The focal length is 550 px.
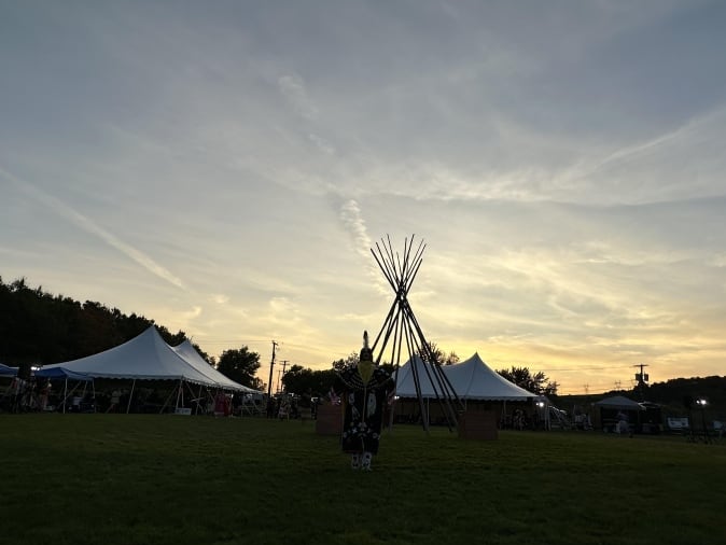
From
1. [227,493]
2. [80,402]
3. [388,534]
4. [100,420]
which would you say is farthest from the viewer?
[80,402]

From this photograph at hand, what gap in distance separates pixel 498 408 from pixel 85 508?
29.4m

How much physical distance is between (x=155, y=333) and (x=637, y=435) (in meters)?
26.4

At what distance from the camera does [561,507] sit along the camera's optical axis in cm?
634

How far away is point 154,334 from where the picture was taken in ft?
99.3

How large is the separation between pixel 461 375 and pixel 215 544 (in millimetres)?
27837

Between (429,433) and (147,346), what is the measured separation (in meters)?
17.2

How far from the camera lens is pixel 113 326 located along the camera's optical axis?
64.5 metres

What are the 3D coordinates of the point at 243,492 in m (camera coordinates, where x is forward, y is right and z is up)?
(6.73, -1.44, -2.69)

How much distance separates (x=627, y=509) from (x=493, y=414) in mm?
10709

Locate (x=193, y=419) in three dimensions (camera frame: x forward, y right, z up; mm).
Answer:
(23209, -7039, -6152)

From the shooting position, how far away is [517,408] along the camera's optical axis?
32405 millimetres

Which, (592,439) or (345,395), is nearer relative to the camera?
(345,395)

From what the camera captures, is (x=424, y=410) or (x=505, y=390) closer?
(x=424, y=410)

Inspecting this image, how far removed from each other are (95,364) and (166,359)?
3.28 m

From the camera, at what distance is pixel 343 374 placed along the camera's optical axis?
1030 cm

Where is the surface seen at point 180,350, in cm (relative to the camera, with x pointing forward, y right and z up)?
(3499, -1137, -493)

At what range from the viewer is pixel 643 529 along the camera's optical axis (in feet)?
18.0

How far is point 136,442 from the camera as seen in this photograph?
12.0 meters

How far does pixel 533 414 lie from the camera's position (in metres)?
32.0

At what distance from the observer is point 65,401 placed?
25.6 meters

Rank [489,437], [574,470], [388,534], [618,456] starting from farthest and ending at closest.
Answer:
[489,437] > [618,456] > [574,470] > [388,534]

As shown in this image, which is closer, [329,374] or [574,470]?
[574,470]
